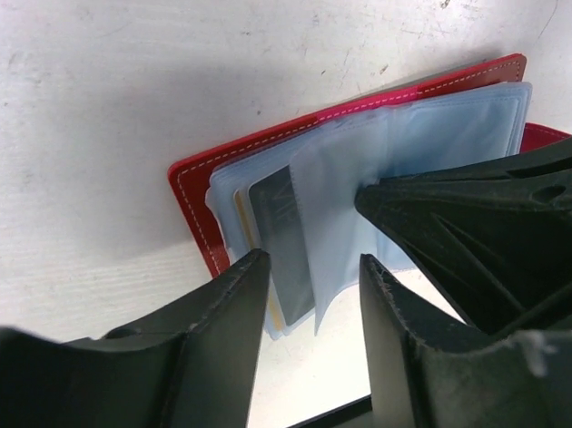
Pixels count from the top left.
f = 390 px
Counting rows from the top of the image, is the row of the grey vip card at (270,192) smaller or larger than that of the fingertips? Smaller.
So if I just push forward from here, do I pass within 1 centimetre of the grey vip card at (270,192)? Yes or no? No.
